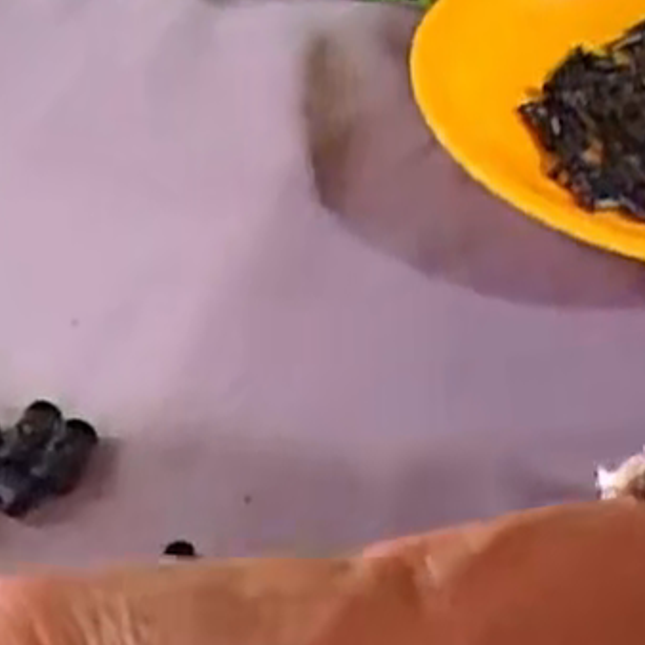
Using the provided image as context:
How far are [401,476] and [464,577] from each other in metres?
0.225

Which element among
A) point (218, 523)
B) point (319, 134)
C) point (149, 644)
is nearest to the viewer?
point (149, 644)

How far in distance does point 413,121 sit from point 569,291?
0.111m

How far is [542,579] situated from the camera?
25.2 centimetres

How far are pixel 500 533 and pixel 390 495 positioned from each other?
0.213 meters

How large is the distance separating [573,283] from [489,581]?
1.010 feet

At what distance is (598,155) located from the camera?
0.583m

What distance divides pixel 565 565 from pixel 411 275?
0.946 feet

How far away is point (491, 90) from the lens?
1.956 ft

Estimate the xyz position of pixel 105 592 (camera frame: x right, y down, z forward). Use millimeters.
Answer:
(-33, 42, 218)

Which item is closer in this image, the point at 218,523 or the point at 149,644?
the point at 149,644

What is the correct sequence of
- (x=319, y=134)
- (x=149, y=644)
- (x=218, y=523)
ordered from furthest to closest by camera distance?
(x=319, y=134) → (x=218, y=523) → (x=149, y=644)

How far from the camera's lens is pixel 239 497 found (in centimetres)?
45.6

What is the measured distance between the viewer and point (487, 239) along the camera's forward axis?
1.795ft

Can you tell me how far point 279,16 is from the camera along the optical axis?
67.6 centimetres

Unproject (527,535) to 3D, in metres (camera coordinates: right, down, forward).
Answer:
(0.038, 0.039, 0.257)

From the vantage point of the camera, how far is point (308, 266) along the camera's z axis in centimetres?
54.4

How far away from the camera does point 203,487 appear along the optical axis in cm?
45.5

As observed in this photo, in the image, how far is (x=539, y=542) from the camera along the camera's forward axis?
0.257m

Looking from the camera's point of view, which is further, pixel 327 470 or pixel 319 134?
pixel 319 134

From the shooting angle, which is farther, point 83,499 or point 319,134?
point 319,134

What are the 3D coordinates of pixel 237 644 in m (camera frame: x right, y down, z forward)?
(-0.013, 0.049, 0.215)

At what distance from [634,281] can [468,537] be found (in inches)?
11.71
